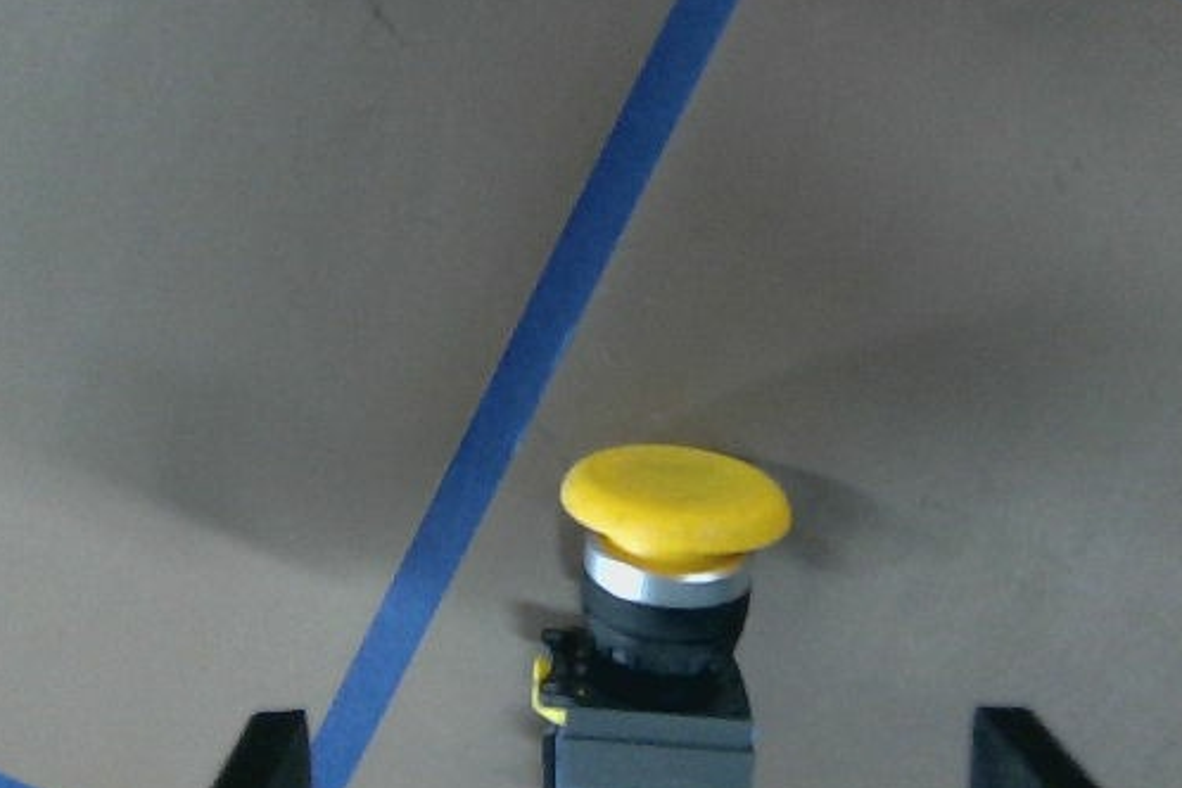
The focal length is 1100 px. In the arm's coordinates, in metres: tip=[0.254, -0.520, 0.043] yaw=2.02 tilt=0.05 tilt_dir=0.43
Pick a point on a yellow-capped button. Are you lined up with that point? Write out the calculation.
Yellow-capped button: at (680, 506)
Spot straight below the gripper: (638, 671)
Gap right in the image: about 0.007 m
Gap up in the image: about 0.028 m
Image right, in the arm's axes = (cos(yaw), sin(yaw)) = (cos(2.02), sin(2.02)) = (-0.434, 0.901)
Image up, in the arm's axes = (-sin(yaw), cos(yaw)) = (-0.901, -0.434)
Move = gap right * image right + gap up * image up = 0.007 * (-0.434, 0.901) + 0.028 * (-0.901, -0.434) = (-0.028, -0.006) m
Target = tip + move = (0.254, -0.520) + (-0.028, -0.006) = (0.226, -0.526) m
Distance to move = sqrt((-0.028)^2 + (-0.006)^2) = 0.029 m
Lined up (within 0.02 m)? 0.029 >= 0.02, so no
